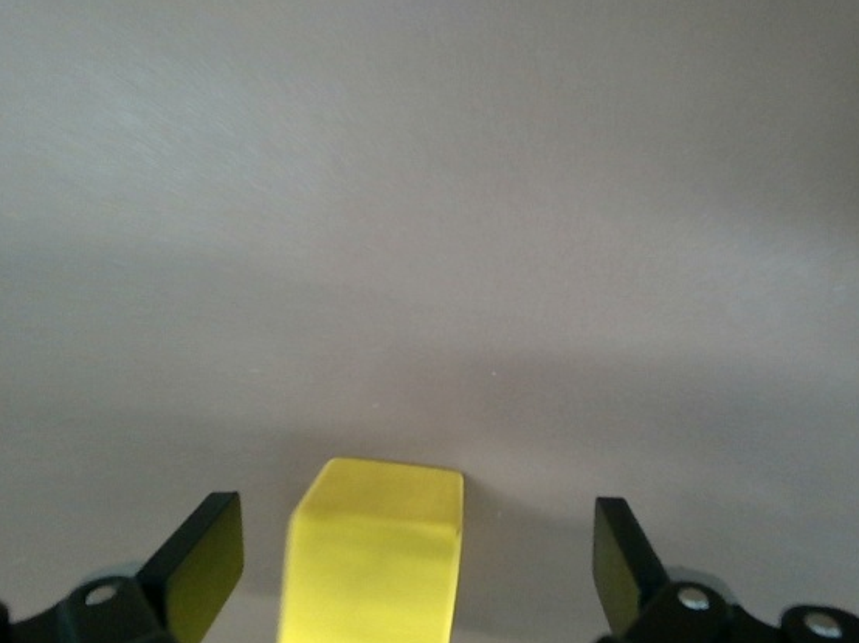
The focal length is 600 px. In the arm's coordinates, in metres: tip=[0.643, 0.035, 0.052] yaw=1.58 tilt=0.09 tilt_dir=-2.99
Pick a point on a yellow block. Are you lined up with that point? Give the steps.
Yellow block: pixel (374, 538)
Spot straight below the gripper: (433, 456)
Gap right in the picture ~ -0.014 m
Gap up in the picture ~ -0.011 m
Picture right, in the arm's axes = (cos(yaw), sin(yaw)) = (cos(1.58), sin(1.58)) = (-0.009, 1.000)
Picture up, in the arm's axes = (-sin(yaw), cos(yaw)) = (-1.000, -0.009)
Move = gap right * picture right + gap up * picture up = -0.014 * (-0.009, 1.000) + (-0.011) * (-1.000, -0.009) = (0.011, -0.014) m
Target = tip + move = (0.643, 0.035) + (0.011, -0.014) = (0.654, 0.021) m
Distance to move = sqrt(0.011**2 + (-0.014)**2) = 0.018 m
Lined up (within 0.02 m)? 0.018 < 0.02, so yes
